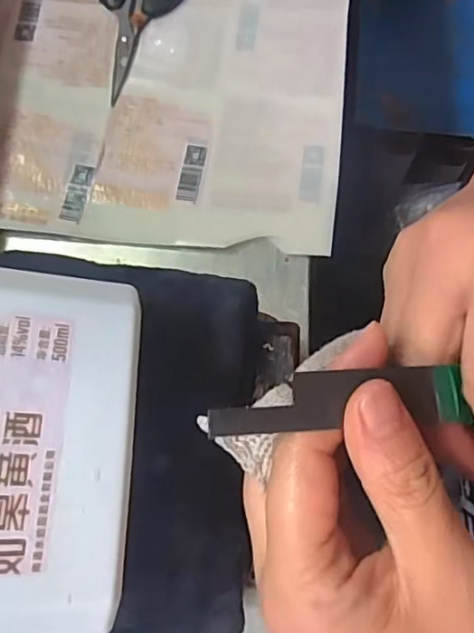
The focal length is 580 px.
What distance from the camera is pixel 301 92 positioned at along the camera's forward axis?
372mm

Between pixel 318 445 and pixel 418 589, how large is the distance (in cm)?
4.5

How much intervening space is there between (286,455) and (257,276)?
0.203m

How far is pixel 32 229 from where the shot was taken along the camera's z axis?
0.374 meters

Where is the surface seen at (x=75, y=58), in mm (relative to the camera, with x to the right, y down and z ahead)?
(-105, -172, 404)

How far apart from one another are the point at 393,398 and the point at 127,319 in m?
0.093

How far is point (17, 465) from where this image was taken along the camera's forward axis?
176mm

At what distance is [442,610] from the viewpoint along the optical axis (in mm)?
143

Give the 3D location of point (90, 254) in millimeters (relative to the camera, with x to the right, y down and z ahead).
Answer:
(-87, -37, 368)

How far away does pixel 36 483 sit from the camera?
17.7cm

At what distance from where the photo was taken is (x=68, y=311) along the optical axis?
19.1cm

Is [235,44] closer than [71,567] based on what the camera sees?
No

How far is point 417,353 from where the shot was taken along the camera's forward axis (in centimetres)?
17.2

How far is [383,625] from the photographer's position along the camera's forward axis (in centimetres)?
14.4

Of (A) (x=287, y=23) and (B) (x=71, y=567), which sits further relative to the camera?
(A) (x=287, y=23)

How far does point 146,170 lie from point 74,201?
49 mm

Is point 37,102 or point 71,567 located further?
point 37,102

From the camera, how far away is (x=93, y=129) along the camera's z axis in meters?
0.392

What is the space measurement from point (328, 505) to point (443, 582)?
3.5 cm

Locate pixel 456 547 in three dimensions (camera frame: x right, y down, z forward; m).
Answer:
(0.058, 0.060, 0.146)

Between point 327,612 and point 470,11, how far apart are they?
0.882 m
